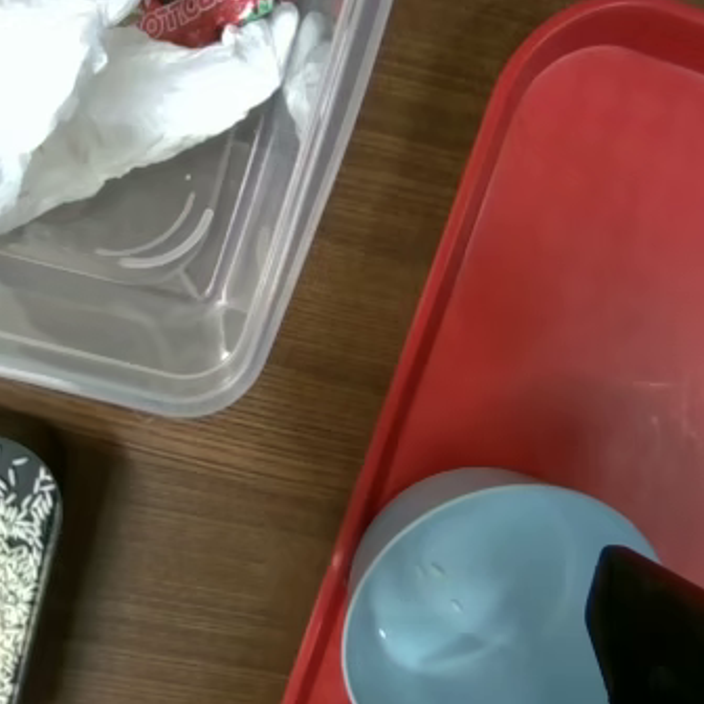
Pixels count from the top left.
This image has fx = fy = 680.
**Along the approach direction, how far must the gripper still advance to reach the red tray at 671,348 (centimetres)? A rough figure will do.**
17 centimetres.

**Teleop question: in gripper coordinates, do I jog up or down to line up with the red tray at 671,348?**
Down.

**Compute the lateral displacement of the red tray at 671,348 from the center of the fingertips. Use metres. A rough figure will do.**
Right 0.16 metres.

